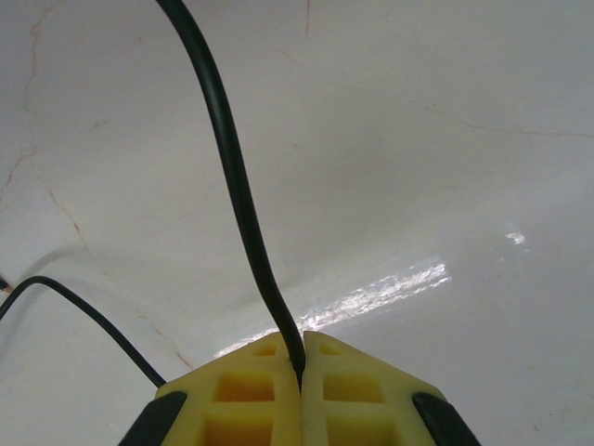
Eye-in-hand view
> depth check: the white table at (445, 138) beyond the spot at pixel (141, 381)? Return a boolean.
false
